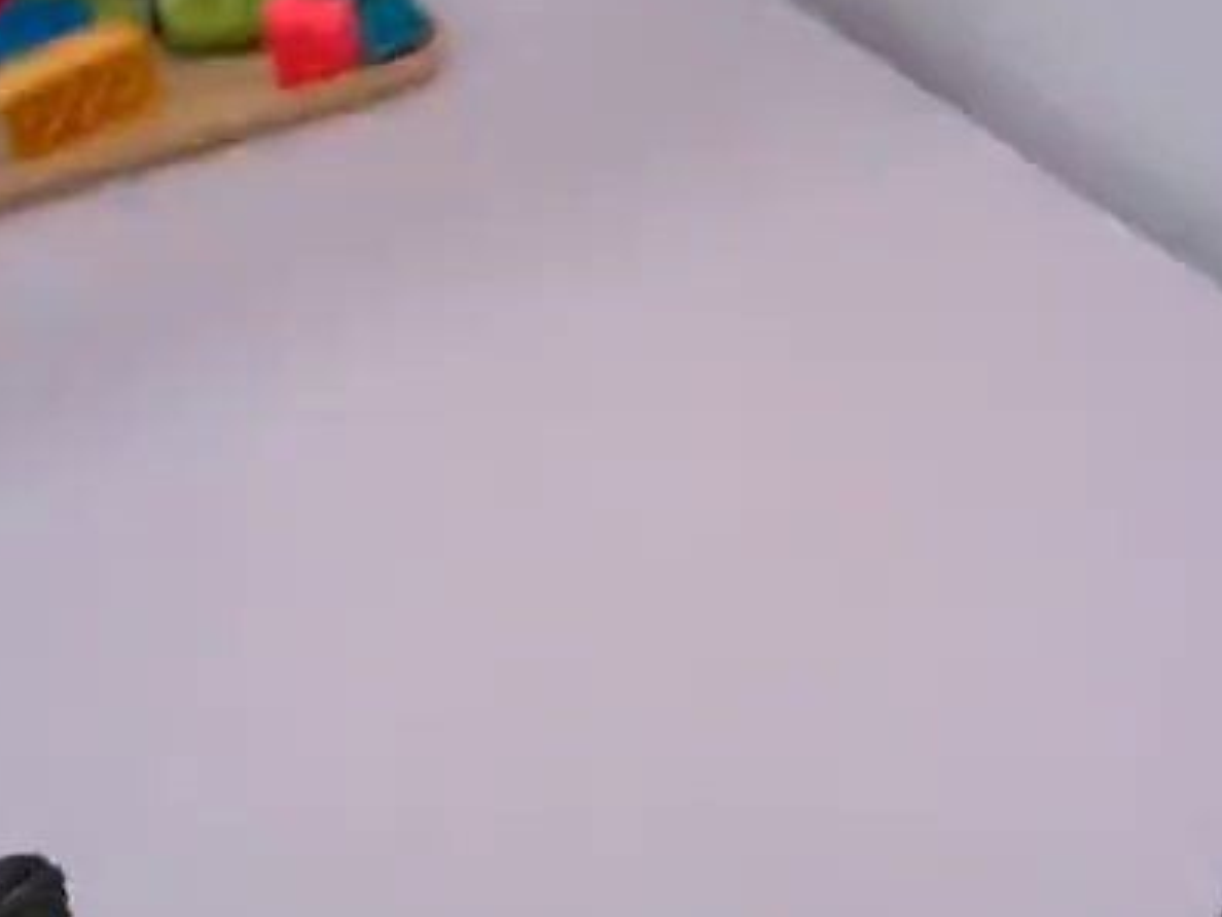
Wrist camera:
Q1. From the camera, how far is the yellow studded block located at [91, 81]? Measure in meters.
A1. It's roughly 0.446 meters from the lens.

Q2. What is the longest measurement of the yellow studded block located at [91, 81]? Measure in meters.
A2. It measures roughly 0.060 meters.

